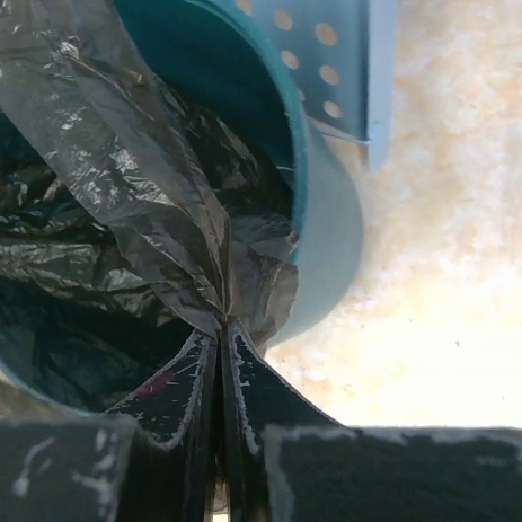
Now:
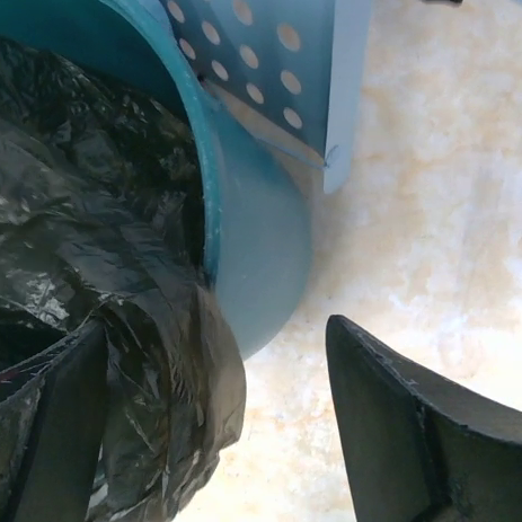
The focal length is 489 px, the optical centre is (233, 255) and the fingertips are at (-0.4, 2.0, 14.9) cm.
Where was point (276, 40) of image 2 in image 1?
[315, 38]
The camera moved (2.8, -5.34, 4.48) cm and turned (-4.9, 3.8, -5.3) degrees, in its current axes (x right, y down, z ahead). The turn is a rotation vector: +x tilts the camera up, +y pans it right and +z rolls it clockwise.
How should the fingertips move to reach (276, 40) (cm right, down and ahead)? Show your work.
Match in image 1: (315, 38)
Lens distortion: small
Without the rotation = (315, 38) rotated by (4.9, -3.8, 5.3) degrees = (307, -4)
Disparity in y = -4 - 40 = -44 px
Pixels from centre = -4 - 255 = -259 px
Depth = (focal length * move down - pixels from centre * move ahead) / disparity = (489 * (-5.34) - (-259) * 4.48) / (-44) = (-2611.26 - (-1160.32)) / (-44) = -1450.94 / (-44) = 33.0 cm
Right of the camera: about 2.9 cm
Down from the camera: about -14.7 cm
Offset = (right, down, depth) - fingertips = (2.9, -14.7, 33.0) - (-0.4, 2.0, 14.9) = (3.3, -16.7, 18.1) cm
If I closed now, would that point be between the fingertips? no
